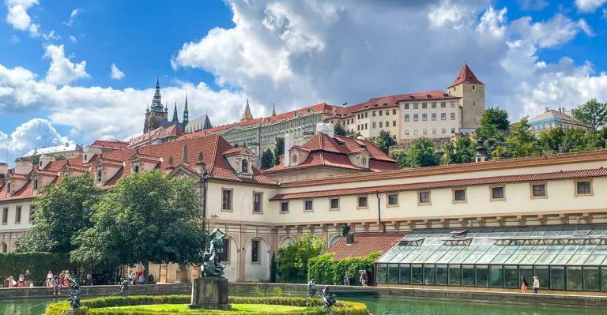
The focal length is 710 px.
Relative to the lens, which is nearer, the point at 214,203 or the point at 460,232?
the point at 460,232

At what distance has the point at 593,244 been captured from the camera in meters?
39.0

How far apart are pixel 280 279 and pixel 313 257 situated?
442cm

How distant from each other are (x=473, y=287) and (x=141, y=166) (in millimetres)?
32048

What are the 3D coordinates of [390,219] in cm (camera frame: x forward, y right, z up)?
(5062, 621, -444)

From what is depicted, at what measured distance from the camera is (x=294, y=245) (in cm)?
5506

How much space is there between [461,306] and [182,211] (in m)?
21.0

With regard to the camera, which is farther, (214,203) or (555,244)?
(214,203)

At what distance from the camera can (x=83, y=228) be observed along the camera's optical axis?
176 feet

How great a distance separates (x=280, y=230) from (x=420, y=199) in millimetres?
13929

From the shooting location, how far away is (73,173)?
69625mm

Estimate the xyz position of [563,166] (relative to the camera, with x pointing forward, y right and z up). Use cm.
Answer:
(4403, 1612, -54)

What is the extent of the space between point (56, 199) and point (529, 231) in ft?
113

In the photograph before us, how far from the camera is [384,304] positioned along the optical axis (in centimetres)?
3759

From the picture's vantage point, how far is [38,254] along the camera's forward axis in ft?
165

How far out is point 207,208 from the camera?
178ft

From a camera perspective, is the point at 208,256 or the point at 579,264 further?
the point at 579,264

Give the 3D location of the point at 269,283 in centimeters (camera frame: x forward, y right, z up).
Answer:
(4878, -236, -867)

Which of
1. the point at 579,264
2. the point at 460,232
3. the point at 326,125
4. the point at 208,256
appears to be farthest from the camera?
the point at 326,125

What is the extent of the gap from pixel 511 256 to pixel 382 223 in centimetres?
1211

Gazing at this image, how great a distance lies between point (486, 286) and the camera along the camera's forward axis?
134 feet

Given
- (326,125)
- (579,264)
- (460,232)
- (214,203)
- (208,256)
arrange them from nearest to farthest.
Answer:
(208,256) < (579,264) < (460,232) < (214,203) < (326,125)

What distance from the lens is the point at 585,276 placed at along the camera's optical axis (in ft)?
122
